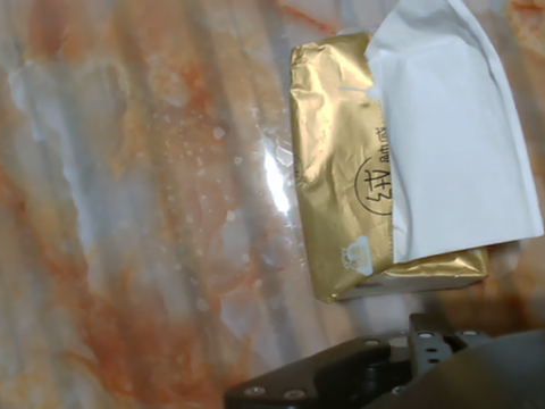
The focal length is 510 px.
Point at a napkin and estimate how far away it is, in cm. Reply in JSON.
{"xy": [463, 185], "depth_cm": 23.9}
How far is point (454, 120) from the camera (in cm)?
24.3
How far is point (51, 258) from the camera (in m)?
0.316
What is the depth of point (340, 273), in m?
0.260
